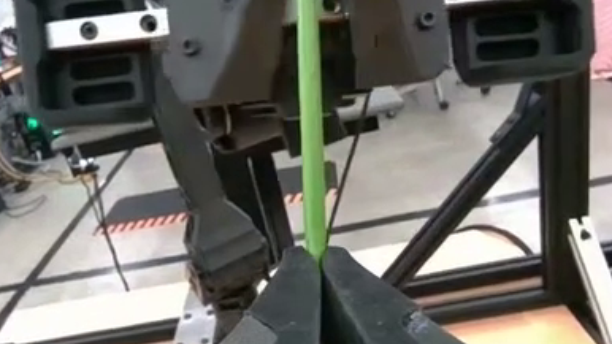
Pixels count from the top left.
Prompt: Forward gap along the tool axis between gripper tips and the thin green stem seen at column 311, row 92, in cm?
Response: 1.9

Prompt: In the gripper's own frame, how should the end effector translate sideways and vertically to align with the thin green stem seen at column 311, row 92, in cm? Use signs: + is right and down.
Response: -0.1, -3.7

